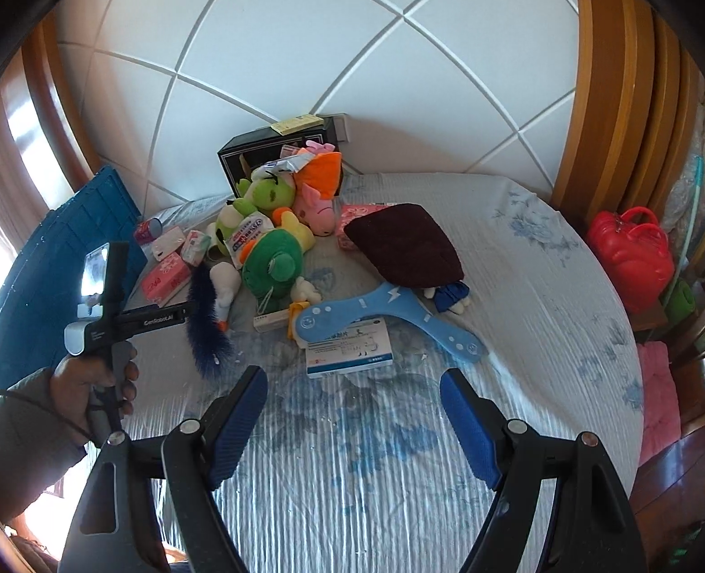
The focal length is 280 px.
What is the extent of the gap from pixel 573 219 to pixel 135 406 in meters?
1.211

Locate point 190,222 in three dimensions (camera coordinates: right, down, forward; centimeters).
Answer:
(-49.7, -20.1, 73.4)

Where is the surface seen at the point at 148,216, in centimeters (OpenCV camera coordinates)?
(-83.3, -29.7, 88.8)

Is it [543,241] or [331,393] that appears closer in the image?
[331,393]

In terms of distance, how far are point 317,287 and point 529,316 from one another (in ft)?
1.233

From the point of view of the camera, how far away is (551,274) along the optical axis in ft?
1.451

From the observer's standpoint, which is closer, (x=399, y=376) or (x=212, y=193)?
(x=399, y=376)

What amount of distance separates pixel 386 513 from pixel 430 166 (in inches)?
31.09

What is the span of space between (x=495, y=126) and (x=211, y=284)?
2.577 feet

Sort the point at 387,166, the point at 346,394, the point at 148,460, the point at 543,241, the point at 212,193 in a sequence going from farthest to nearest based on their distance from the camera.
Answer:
the point at 212,193, the point at 387,166, the point at 543,241, the point at 346,394, the point at 148,460

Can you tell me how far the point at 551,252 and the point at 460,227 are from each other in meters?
0.211

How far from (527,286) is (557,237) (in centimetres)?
20.0

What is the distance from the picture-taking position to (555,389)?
1.019 feet

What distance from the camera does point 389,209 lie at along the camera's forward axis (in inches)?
19.18

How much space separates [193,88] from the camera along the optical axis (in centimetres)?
53.0

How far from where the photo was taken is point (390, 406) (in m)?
0.346

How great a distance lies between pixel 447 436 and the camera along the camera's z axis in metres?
0.307

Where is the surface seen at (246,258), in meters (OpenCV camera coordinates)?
(-0.170, -0.046, 0.422)

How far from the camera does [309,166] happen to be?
0.491 m

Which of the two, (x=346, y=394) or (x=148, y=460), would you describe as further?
(x=346, y=394)

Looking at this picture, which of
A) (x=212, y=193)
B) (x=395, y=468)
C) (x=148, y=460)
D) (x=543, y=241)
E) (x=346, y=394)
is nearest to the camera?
(x=148, y=460)

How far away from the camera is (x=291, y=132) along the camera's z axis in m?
0.546

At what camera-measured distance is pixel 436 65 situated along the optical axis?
48.7 cm
